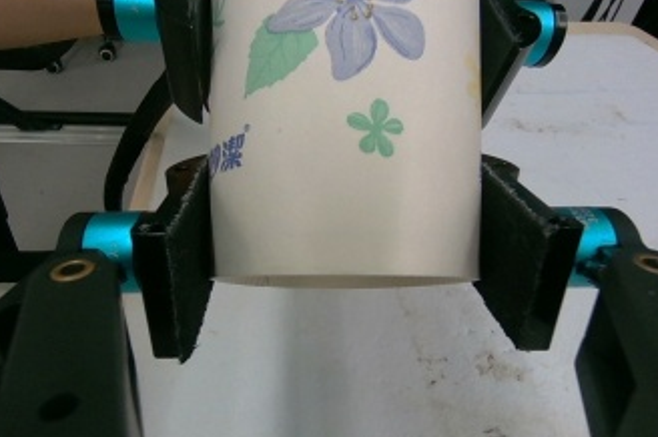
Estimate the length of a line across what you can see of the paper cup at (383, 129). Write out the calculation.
Physical span ≈ 5.5 cm
Endpoints: (211, 129), (478, 129)
Span in pixels = 478 - 211 = 267 px
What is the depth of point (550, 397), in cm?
19.1
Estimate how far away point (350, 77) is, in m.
0.080
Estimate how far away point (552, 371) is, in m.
0.199
